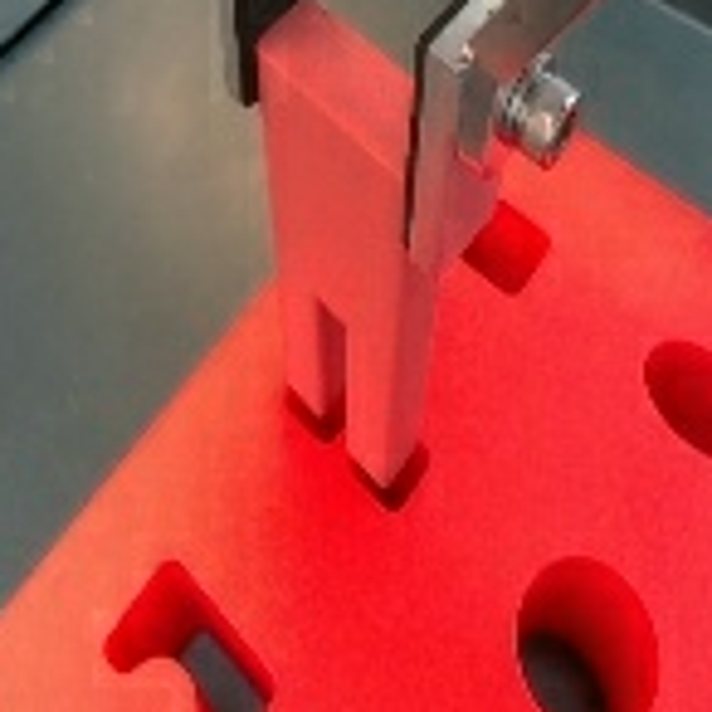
closest between the surface at 494,56 and the surface at 675,377: the surface at 494,56
camera-to-surface at 299,246 distance: 17 cm
the surface at 641,7 observed depth: 37 cm
